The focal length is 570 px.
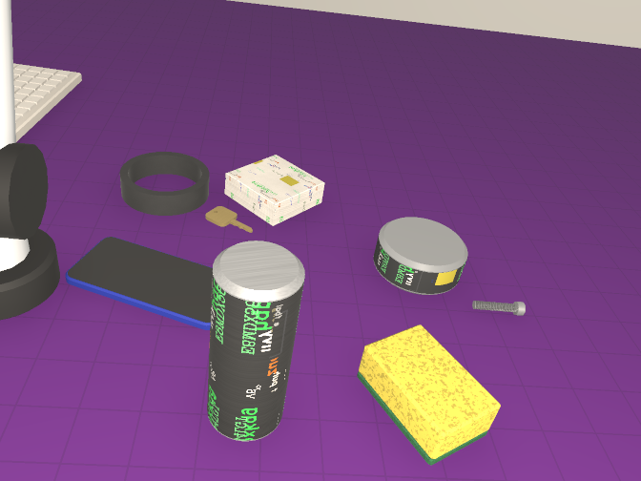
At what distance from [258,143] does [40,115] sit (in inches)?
10.76

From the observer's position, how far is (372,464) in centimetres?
38.5

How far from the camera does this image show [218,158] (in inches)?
27.13

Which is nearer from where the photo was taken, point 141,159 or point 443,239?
point 443,239

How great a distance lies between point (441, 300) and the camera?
53.4 cm

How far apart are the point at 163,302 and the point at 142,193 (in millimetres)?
146

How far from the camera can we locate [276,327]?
323 millimetres

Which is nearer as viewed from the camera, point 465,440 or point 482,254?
point 465,440

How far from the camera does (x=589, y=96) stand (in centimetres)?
105.8

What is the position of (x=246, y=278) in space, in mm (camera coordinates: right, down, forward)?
(-41, 21, 314)

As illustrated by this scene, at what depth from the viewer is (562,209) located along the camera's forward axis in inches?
27.74

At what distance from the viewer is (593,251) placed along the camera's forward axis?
638mm

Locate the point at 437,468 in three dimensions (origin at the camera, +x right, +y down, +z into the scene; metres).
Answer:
(0.079, 0.153, 0.390)

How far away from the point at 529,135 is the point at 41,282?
712 mm

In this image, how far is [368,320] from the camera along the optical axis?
49.8 centimetres

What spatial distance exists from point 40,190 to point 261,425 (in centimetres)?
24.7

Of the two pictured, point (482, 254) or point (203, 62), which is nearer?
point (482, 254)
